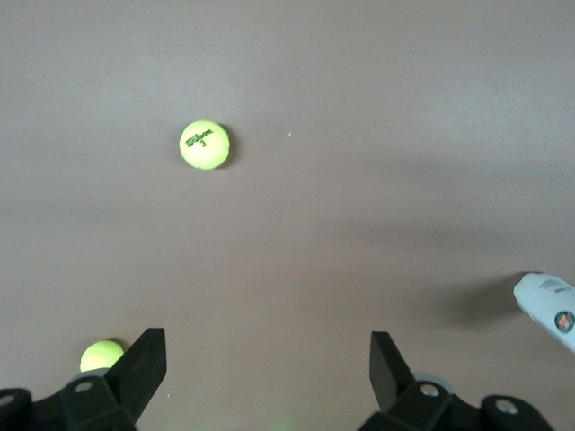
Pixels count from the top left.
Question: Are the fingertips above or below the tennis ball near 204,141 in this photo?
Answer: below

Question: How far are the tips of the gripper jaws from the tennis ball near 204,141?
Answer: approx. 36.6 centimeters

